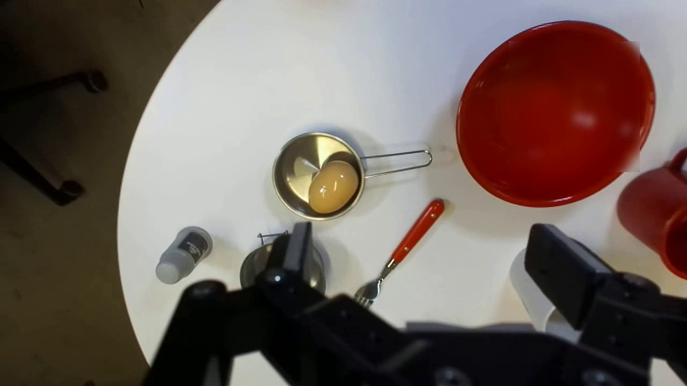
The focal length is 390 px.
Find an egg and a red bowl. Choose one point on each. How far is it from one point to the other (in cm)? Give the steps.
Egg: at (335, 183), depth: about 40.7 cm
Red bowl: at (559, 98), depth: about 38.3 cm
Offset across the image: about 23.3 cm
Depth offset = 40.7 - 38.3 = 2.4 cm
Straight-line distance = sqrt(offset across the image^2 + depth offset^2) = sqrt(23.3^2 + 2.4^2) = 23.4 cm
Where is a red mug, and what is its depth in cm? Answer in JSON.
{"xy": [652, 201], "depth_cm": 36.3}
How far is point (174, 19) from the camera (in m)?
1.141
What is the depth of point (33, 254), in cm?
148.4
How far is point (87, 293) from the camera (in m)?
1.524
